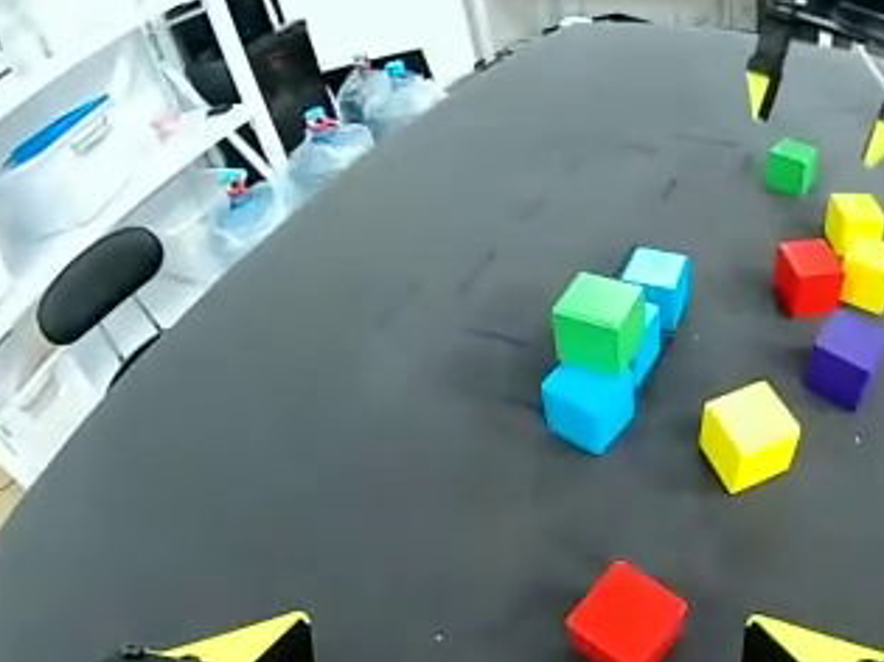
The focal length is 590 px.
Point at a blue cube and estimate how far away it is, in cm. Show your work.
Location: (587, 402)
Edges: (587, 371), (587, 450)
Span in the image = 450 - 371 = 79 px
Physical span ≈ 3.5 cm
Depth = focal length × physical span / span in the image = 590 × 3.5 / 79 = 26.1 cm
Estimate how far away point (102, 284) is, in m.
0.92
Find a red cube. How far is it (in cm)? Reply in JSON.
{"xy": [624, 626], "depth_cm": 18.4}
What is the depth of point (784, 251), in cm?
29.1
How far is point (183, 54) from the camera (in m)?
1.47
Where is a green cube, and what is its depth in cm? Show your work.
Location: (599, 312)
Edges: (587, 366), (608, 279)
Span in the image = √((608 - 587)² + (366 - 279)²) = 89 px
Physical span ≈ 3.9 cm
Depth = focal length × physical span / span in the image = 590 × 3.9 / 89 = 25.9 cm
